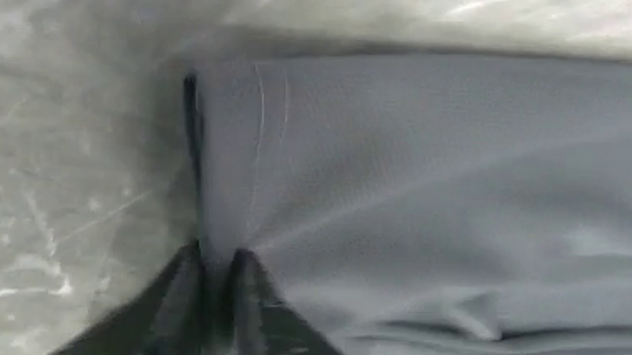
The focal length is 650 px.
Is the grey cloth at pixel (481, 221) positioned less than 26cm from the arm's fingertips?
yes
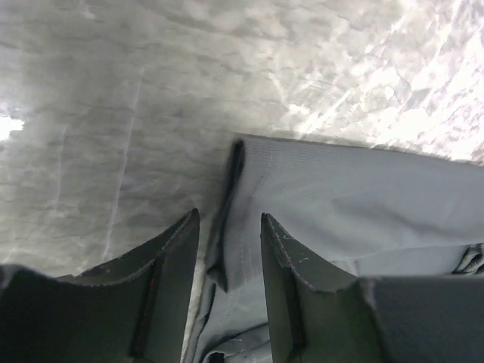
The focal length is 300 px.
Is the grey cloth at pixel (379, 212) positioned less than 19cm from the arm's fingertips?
yes
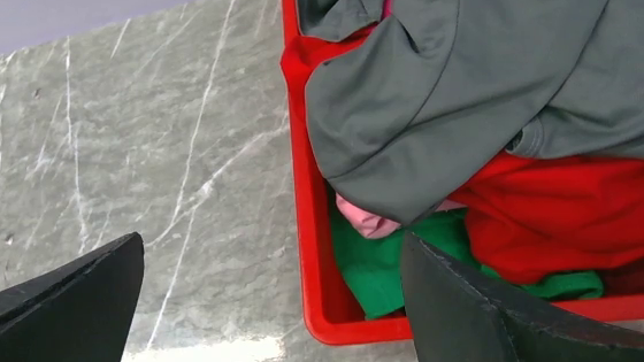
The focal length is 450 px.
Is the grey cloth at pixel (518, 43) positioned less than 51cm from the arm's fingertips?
yes
